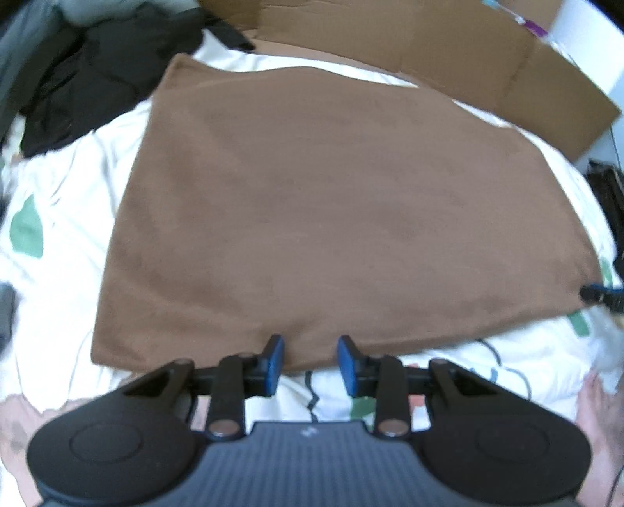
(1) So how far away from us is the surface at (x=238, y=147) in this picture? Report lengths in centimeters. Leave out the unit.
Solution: 24.1
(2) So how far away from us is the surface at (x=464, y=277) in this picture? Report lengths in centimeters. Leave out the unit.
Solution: 21.8
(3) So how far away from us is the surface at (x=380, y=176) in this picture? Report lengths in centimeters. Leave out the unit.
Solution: 25.5
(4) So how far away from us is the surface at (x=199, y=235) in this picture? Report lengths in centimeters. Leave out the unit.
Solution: 19.6
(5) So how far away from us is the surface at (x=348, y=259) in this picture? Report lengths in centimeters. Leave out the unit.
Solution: 20.9
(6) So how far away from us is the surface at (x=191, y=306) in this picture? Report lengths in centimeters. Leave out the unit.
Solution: 17.5
